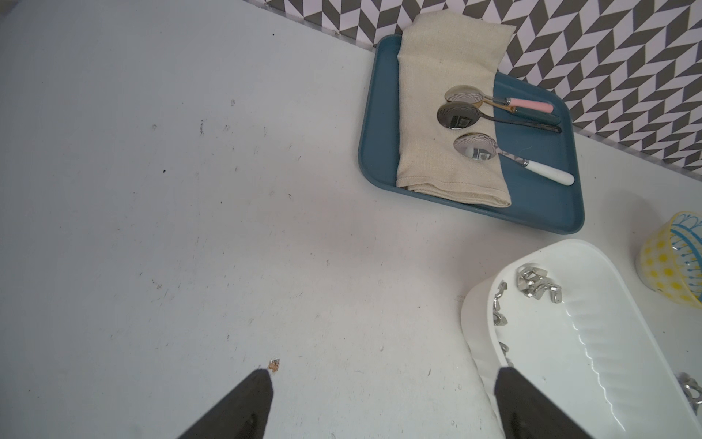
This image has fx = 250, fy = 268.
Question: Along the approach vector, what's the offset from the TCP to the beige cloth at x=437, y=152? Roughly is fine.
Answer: 0.24 meters forward.

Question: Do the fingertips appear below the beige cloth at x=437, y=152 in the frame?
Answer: Yes.

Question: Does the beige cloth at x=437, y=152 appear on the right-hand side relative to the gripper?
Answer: yes

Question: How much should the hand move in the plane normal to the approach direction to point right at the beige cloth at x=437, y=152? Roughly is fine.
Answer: 0.09 meters right, 0.03 meters up.

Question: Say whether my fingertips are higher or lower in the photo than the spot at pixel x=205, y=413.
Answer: Higher.

